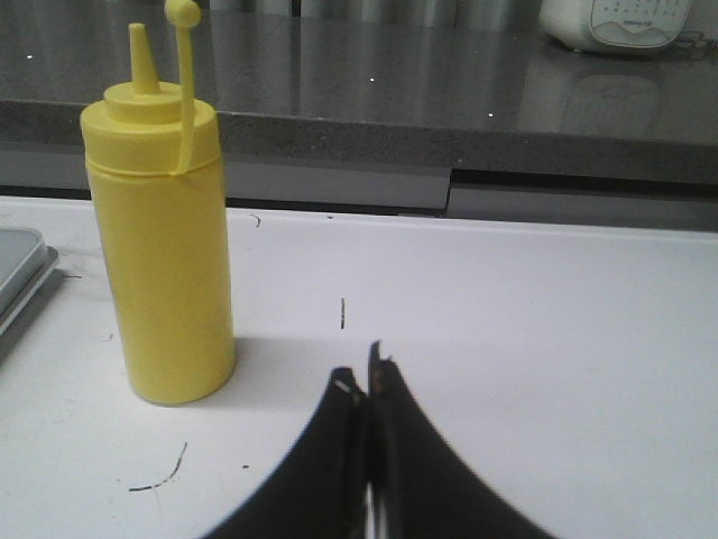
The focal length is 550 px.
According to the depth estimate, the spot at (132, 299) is 28 centimetres from the camera.
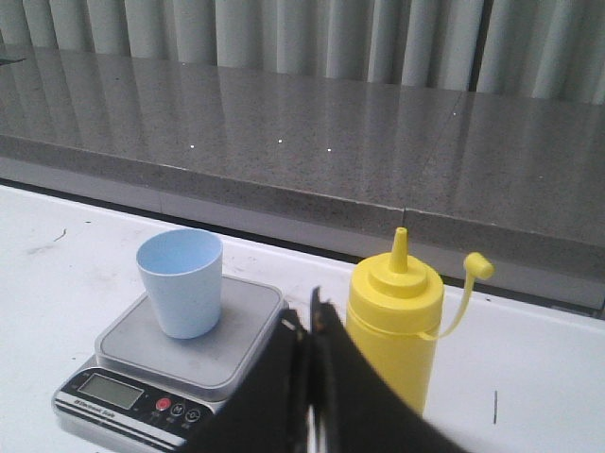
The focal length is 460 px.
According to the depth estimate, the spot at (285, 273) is 59 centimetres from the camera.
